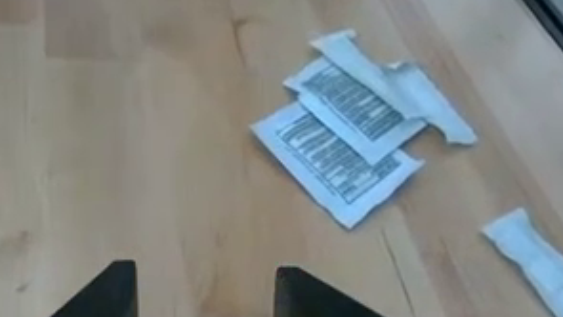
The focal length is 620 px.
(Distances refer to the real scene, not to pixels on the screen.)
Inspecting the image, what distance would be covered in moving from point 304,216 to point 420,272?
0.149 ft

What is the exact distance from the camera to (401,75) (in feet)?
1.006

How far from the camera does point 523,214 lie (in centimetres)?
27.0

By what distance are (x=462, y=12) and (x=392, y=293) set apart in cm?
19.7

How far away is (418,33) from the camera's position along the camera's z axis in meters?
0.338

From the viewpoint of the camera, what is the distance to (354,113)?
0.901ft

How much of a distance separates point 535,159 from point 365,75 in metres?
0.082

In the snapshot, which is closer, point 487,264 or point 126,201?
point 126,201

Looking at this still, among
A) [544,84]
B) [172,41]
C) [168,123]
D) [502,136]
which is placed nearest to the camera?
[168,123]

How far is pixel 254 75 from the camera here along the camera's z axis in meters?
0.278

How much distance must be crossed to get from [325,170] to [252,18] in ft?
0.316

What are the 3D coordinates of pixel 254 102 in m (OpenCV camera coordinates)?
(-0.012, -0.024, 0.267)

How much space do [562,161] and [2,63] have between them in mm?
246

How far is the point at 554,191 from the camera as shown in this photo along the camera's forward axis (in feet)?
0.944

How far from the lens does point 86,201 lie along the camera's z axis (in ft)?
0.678

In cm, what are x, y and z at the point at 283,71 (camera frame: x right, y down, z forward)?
(0.0, -3.9, 28.6)

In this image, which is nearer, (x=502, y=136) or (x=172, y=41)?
(x=172, y=41)

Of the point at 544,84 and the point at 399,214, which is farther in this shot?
the point at 544,84

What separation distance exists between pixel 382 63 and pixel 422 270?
0.113 meters

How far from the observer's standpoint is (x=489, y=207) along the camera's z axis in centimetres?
26.9

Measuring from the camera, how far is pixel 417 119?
28.7 cm

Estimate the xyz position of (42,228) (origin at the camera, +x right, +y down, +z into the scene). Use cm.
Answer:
(-7.9, 2.3, 19.4)

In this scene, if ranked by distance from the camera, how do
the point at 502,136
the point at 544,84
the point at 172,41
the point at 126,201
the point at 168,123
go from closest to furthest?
the point at 126,201 → the point at 168,123 → the point at 172,41 → the point at 502,136 → the point at 544,84
